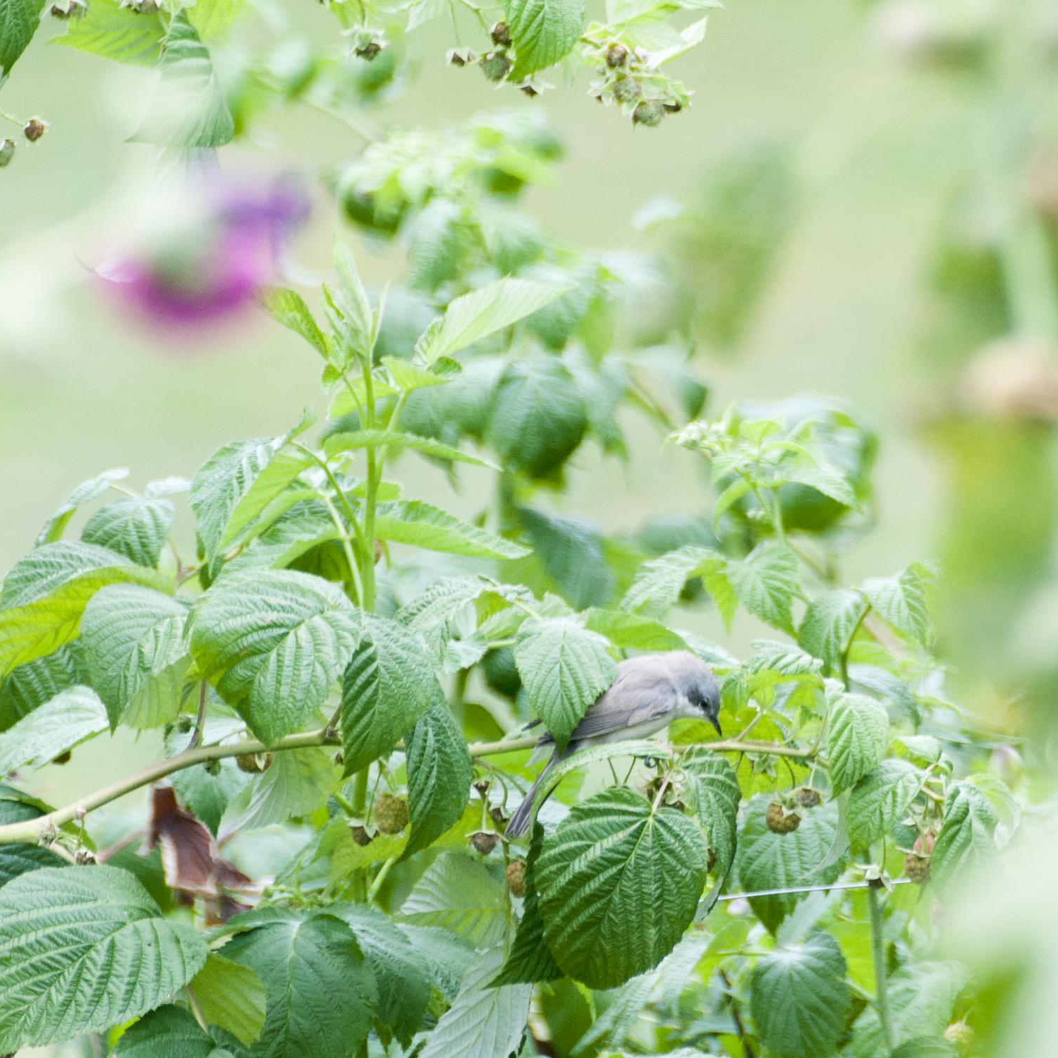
(1) How long is the gray bird at (633, 713)? [millimeters] Just the number.
Solution: 135
(2) What is the depth value of the thin branch at (104, 796)? [millimeters] Just the number.
Solution: 1151
(3) What's the depth of the gray bird at (633, 713) in this frame? [millimeters] Just the number.
Solution: 1225
